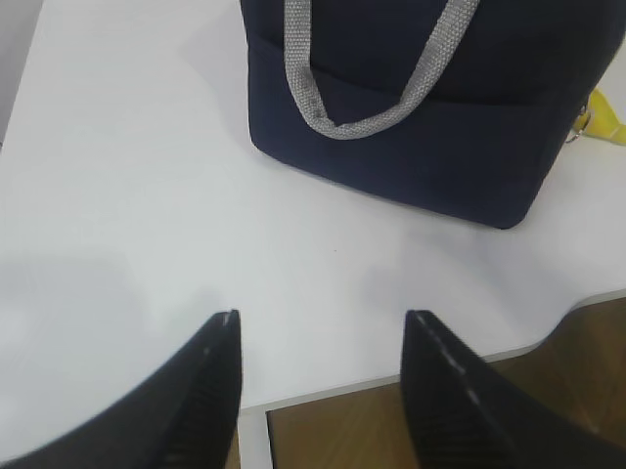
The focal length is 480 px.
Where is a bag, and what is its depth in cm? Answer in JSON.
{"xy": [421, 146], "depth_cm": 29.6}
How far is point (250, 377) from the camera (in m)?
0.281
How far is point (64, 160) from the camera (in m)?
0.385
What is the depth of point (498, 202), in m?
0.314
